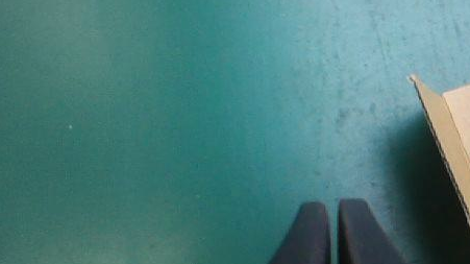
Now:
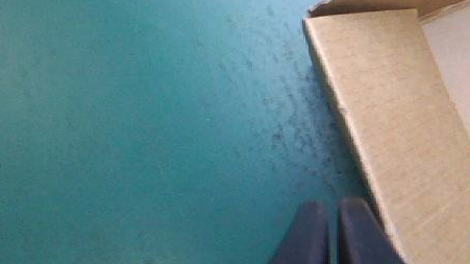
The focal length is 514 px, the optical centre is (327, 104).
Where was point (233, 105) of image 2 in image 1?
out of view
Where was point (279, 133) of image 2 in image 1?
out of view
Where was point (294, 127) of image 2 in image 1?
out of view
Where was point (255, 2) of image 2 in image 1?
out of view
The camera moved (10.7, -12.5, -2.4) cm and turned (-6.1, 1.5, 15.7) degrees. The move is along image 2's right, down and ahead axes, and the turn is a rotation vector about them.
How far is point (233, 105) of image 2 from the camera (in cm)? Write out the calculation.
Match in image 1: out of view, so can't triangulate
Estimated depth ≈ 32.8 cm
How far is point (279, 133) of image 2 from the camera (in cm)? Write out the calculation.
Match in image 1: out of view, so can't triangulate
Estimated depth ≈ 32.6 cm
